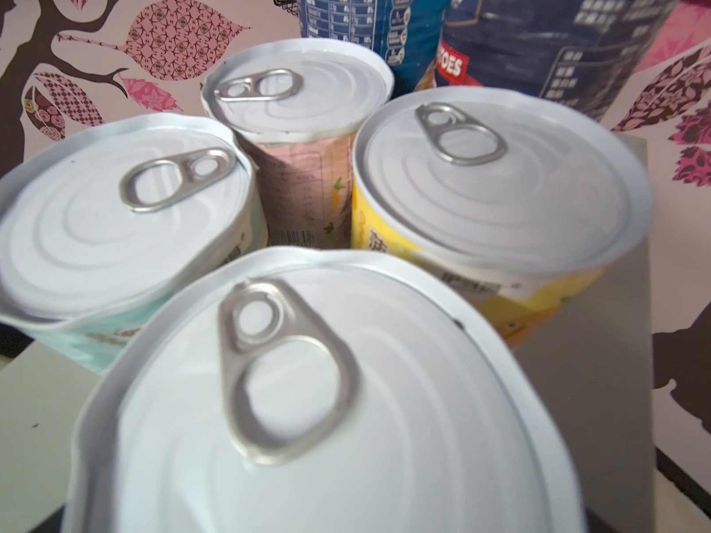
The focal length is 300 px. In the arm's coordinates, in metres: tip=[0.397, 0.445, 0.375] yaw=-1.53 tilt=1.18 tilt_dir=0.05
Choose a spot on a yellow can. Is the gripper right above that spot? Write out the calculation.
Yellow can: at (500, 191)
Where the gripper would land: (314, 423)
Offset right in the picture ~ 0.052 m
Offset up in the picture ~ 0.039 m
Picture right, in the arm's axes = (cos(yaw), sin(yaw)) = (cos(-1.53), sin(-1.53)) = (0.041, -0.999)
Picture up, in the arm's axes = (-sin(yaw), cos(yaw)) = (0.999, 0.041)
Move = offset right * picture right + offset up * picture up = 0.052 * (0.041, -0.999) + 0.039 * (0.999, 0.041) = (0.041, -0.050) m
Target = tip + move = (0.397, 0.445) + (0.041, -0.050) = (0.438, 0.395) m
Distance to move = sqrt(0.041**2 + (-0.050)**2) = 0.065 m
Lined up (within 0.02 m)? 0.065 >= 0.02, so no
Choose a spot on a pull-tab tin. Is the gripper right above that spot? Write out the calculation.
Pull-tab tin: at (194, 178)
Where the gripper would land: (314, 423)
Offset right in the picture ~ -0.033 m
Offset up in the picture ~ 0.050 m
Picture right, in the arm's axes = (cos(yaw), sin(yaw)) = (cos(-1.53), sin(-1.53)) = (0.041, -0.999)
Picture up, in the arm's axes = (-sin(yaw), cos(yaw)) = (0.999, 0.041)
Move = offset right * picture right + offset up * picture up = -0.033 * (0.041, -0.999) + 0.050 * (0.999, 0.041) = (0.049, 0.035) m
Target = tip + move = (0.397, 0.445) + (0.049, 0.035) = (0.446, 0.480) m
Distance to move = sqrt(0.049**2 + 0.035**2) = 0.060 m
Lined up (within 0.02 m)? 0.060 >= 0.02, so no
